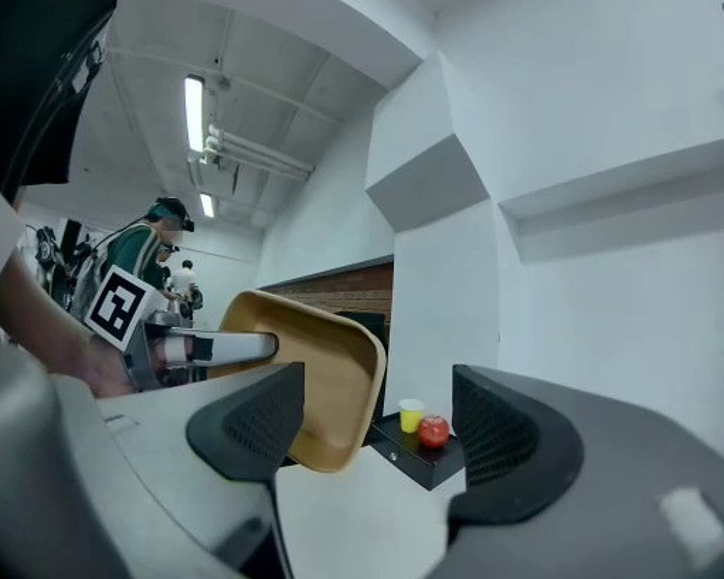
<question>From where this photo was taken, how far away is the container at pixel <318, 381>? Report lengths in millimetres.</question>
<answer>193 mm</answer>
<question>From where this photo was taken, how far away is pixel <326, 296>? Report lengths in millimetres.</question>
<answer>1769 mm</answer>
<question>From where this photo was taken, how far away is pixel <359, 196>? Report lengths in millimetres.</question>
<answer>1276 mm</answer>
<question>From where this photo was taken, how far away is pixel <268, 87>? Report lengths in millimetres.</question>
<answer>1488 mm</answer>
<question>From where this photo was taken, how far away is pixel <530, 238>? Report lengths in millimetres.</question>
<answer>528 mm</answer>
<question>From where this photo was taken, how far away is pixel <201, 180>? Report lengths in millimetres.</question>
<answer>2774 mm</answer>
